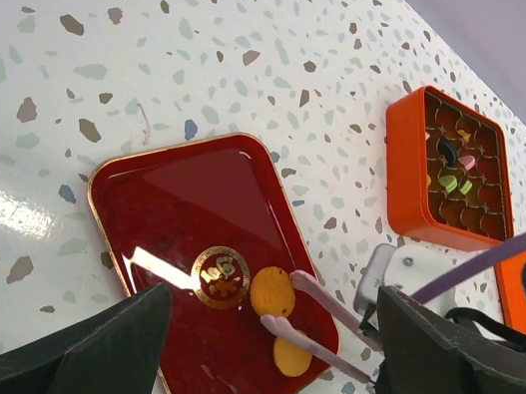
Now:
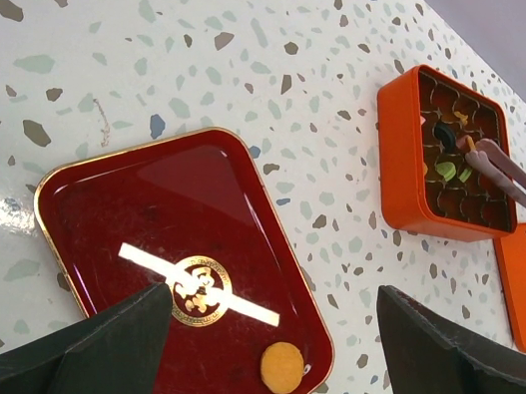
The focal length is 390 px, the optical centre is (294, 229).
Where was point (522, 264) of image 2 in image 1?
[519, 276]
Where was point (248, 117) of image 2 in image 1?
[269, 125]
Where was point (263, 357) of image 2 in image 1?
[275, 342]
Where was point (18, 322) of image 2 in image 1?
[67, 293]
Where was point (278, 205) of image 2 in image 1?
[294, 206]
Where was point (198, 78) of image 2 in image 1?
[227, 89]
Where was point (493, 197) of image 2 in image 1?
[492, 210]
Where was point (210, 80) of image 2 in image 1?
[237, 91]
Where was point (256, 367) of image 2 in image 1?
[269, 350]
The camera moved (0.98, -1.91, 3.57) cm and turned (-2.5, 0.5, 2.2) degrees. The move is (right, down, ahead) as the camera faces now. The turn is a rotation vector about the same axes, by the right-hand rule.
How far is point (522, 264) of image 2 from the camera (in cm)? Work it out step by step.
Match in image 1: (519, 276)
Lens distortion: small
With the camera's turn undone = (519, 276) rotated by (2.5, -0.5, -2.2) degrees = (515, 250)
Disparity in y = 250 - 264 = -14 px
Pixels from centre = 250 - 229 = 21 px
Depth = (focal length * move down - pixels from centre * move ahead) / disparity = (390 * (-1.91) - 21 * 3.57) / (-14) = (-744.9 - 74.97) / (-14) = -819.87 / (-14) = 58.6 cm
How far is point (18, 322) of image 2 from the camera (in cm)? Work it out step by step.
Match in image 1: (67, 293)
Lens distortion: small
With the camera's turn undone = (67, 293) rotated by (2.5, -0.5, -2.2) degrees = (66, 285)
Disparity in x = 66 - 18 = 48 px
Pixels from centre = 66 - 294 = -228 px
Depth = (focal length * move right - pixels from centre * move ahead) / disparity = (390 * 0.98 - (-228) * 3.57) / 48 = (382.2 - (-813.96)) / 48 = 1196.16 / 48 = 24.9 cm
